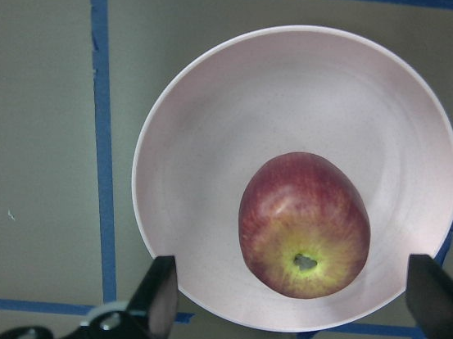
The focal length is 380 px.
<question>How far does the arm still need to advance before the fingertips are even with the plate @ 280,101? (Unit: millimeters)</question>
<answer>It's 90 millimeters.</answer>
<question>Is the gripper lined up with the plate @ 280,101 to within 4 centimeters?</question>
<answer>no</answer>
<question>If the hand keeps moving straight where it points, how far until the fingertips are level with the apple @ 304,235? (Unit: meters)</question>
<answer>0.026 meters ahead.</answer>
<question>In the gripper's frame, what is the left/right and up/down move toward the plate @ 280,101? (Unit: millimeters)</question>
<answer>The gripper should go 3 millimeters to the left and 66 millimeters up.</answer>
